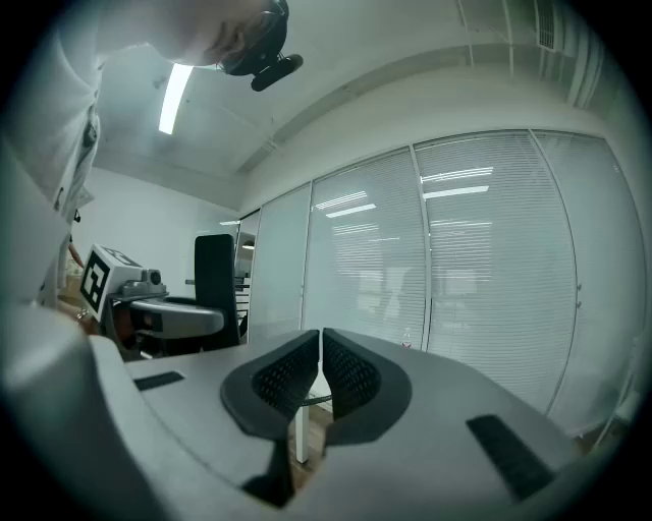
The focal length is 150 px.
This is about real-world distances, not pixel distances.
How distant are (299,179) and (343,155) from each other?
0.692 metres

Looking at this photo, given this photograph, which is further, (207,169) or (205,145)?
(207,169)

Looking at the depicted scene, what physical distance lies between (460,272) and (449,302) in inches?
8.02

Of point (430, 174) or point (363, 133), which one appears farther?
point (363, 133)

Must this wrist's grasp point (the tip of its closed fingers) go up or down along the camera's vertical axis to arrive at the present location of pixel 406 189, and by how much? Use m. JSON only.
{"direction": "up", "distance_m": 0.587}

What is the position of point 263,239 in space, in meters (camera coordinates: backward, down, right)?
(-2.208, -0.278, -0.955)

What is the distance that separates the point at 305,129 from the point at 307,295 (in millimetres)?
2590

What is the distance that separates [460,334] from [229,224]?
12.633 ft

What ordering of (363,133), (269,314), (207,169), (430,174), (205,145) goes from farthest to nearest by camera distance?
1. (207,169)
2. (205,145)
3. (269,314)
4. (363,133)
5. (430,174)

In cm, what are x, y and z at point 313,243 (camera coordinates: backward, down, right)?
(-157.0, -14.8, -14.0)

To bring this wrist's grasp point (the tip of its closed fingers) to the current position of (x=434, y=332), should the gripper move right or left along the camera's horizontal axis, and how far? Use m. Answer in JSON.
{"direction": "right", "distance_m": 0.692}

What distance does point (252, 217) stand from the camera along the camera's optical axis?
110.01 inches

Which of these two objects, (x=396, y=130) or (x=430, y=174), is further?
(x=396, y=130)

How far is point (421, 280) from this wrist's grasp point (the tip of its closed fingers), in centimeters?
105.3

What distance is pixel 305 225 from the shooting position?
5.545 feet

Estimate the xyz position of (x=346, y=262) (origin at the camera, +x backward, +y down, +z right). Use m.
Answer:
(-1.306, 0.034, 0.171)

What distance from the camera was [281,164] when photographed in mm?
2300

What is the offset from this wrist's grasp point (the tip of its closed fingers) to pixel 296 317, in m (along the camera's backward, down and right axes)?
(-1.438, 0.580, -0.308)

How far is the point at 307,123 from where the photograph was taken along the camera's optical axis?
2.062 metres

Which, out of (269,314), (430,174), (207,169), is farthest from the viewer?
(207,169)

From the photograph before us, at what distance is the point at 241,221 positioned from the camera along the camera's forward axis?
305.6 cm

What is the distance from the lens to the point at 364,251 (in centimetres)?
122.4

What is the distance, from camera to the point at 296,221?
5.874ft

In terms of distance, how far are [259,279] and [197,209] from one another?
82.40 inches

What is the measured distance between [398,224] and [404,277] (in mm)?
395

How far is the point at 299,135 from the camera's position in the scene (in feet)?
7.135

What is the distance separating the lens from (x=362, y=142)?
138.2cm
